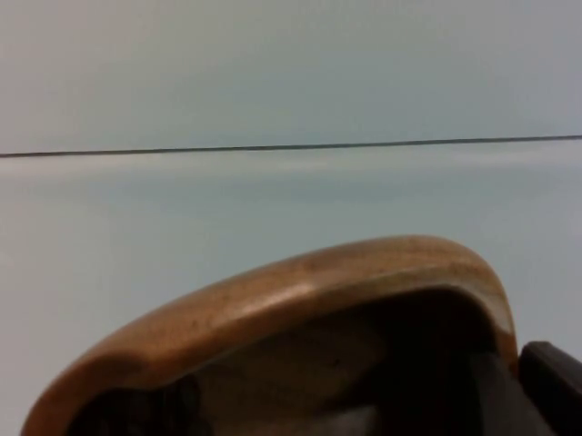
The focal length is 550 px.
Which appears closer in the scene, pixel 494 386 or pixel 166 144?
pixel 494 386

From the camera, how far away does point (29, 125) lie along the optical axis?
458 millimetres

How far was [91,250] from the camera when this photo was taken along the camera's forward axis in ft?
1.574

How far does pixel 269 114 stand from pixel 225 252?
12.6 centimetres

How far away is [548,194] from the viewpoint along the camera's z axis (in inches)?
19.49

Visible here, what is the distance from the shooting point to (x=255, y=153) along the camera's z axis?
0.489 meters

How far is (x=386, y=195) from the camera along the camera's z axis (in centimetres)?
49.7

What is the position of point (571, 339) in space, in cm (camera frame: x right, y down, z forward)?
(25.0, 9.4, 49.8)

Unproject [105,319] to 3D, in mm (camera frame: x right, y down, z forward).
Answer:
(-161, 74, 485)

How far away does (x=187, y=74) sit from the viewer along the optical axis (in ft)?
1.464

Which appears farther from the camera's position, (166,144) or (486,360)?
(166,144)

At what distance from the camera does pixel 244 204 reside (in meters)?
0.490

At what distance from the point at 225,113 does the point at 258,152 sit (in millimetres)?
45

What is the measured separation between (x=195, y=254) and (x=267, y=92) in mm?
154

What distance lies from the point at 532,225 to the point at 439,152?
10.5cm

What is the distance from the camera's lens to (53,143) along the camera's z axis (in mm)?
470
